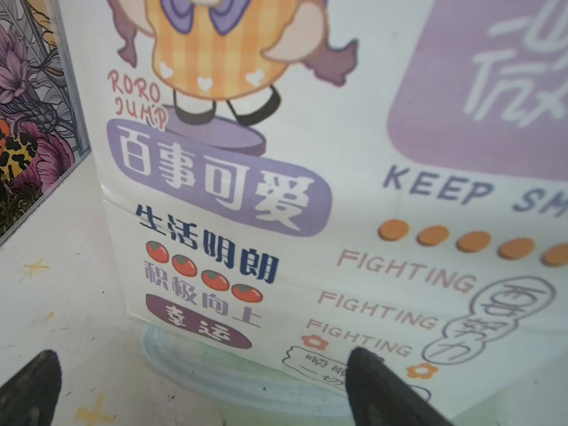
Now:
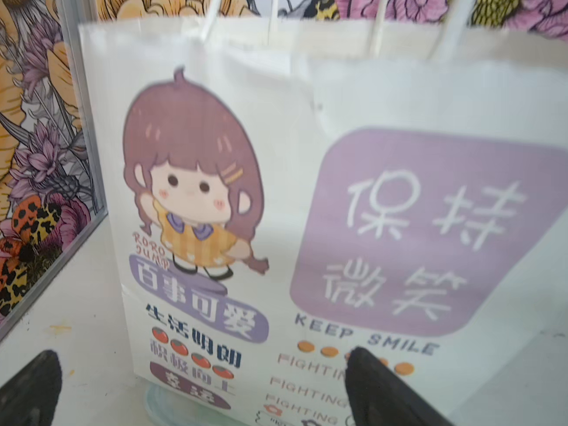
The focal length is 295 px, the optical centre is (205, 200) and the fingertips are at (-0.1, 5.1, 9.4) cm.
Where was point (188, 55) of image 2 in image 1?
out of view
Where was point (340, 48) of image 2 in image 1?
out of view
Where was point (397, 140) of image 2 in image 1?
out of view
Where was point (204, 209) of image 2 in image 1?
out of view
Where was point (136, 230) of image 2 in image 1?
[112, 65]
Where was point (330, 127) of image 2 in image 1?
out of view
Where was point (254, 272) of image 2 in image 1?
[323, 84]
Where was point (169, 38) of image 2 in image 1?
out of view
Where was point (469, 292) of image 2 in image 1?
out of view
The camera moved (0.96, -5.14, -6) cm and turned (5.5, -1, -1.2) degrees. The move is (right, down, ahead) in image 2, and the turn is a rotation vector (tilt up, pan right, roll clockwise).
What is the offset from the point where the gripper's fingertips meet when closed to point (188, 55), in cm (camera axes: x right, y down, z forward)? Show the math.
In image 1: out of view, so can't triangulate
Depth by eye ≈ 10.7 cm
Right of the camera ≈ -0.6 cm
Down from the camera ≈ -4.9 cm
From the fingertips = (right, down, depth) - fingertips = (-0.6, -4.9, 10.7) - (-0.1, 5.1, 9.4) = (-0.5, -10.0, 1.3) cm
Would the fingertips close on that exact spot? no
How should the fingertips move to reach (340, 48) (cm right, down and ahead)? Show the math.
In image 1: out of view, so can't triangulate
Depth by eye ≈ 21.0 cm
Right of the camera ≈ 9.6 cm
Down from the camera ≈ -10.1 cm
From the fingertips = (right, down, depth) - fingertips = (9.6, -10.1, 21.0) - (-0.1, 5.1, 9.4) = (9.7, -15.2, 11.6) cm
Would the fingertips close on that exact spot? no
